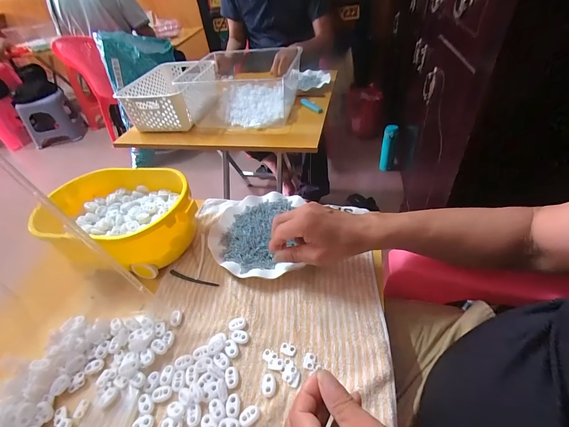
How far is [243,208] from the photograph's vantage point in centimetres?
52.0

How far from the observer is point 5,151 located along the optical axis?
80.56 inches

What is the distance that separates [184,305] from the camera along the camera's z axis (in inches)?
16.21

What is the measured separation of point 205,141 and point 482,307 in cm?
70.0

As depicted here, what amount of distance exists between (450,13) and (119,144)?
939 mm

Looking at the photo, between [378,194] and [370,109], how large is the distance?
0.466 m

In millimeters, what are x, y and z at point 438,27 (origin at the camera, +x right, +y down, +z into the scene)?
(398, -482, 740)

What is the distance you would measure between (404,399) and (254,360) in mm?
191

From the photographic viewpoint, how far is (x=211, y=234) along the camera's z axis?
0.475 metres

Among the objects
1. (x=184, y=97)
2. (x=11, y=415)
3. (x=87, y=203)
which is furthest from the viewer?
(x=184, y=97)

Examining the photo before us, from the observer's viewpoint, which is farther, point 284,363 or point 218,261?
point 218,261

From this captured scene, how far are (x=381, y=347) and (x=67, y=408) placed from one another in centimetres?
36.9

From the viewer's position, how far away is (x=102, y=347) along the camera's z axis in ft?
1.204

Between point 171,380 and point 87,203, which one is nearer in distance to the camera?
point 171,380

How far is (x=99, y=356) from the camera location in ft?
1.180

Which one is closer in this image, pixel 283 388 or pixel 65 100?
pixel 283 388

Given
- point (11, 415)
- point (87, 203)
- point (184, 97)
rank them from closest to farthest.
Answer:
point (11, 415) → point (87, 203) → point (184, 97)

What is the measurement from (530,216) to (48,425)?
0.622m

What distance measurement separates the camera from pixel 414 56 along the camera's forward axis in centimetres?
110.2

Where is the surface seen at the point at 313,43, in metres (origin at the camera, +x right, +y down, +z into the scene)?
(0.130, -0.761, 1.275)

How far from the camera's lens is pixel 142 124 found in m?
0.837

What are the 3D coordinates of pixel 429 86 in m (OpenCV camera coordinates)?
(0.382, -0.334, 0.751)

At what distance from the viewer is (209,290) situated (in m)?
0.426
